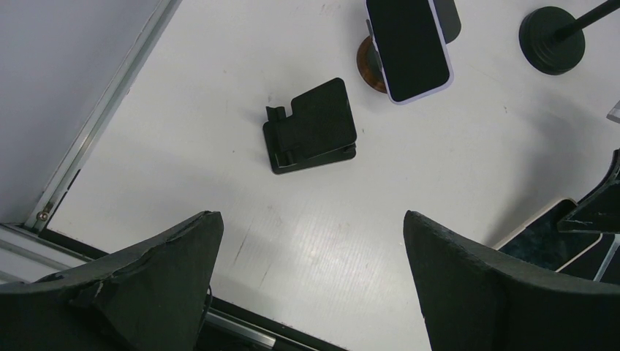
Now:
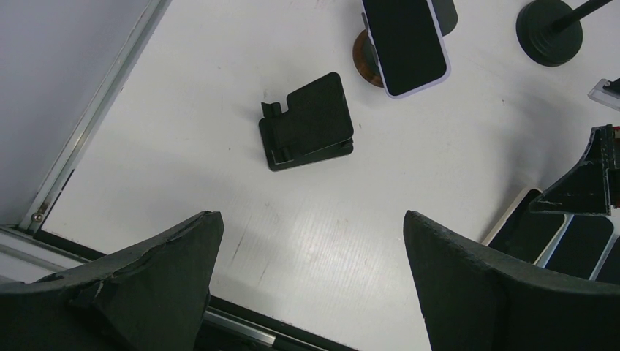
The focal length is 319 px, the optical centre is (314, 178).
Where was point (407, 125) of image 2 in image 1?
[410, 131]
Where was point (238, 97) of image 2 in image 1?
[243, 101]
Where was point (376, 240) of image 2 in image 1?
[378, 245]
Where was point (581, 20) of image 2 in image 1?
[583, 30]
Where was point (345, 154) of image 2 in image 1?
[348, 159]
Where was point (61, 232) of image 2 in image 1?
[66, 231]
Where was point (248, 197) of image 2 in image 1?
[251, 200]
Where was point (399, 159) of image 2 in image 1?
[401, 164]
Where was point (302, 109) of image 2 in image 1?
[306, 113]
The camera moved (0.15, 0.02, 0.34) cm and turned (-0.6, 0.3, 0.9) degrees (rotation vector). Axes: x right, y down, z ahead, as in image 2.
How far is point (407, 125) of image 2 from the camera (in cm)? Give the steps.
In image 1: (410, 131)
Lens distortion: small
Without the rotation = (410, 131) rotated by (0.6, -0.3, -0.9) degrees = (408, 126)
Shift in x = 408 − 407 = 1 px, too small to triangulate
Depth by eye ≈ 44.8 cm
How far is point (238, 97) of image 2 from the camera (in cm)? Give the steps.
In image 1: (243, 101)
Lens distortion: small
Without the rotation = (243, 101) rotated by (0.6, -0.3, -0.9) degrees = (240, 99)
Shift in x = 240 − 238 = 2 px, too small to triangulate
Depth by eye ≈ 40.9 cm
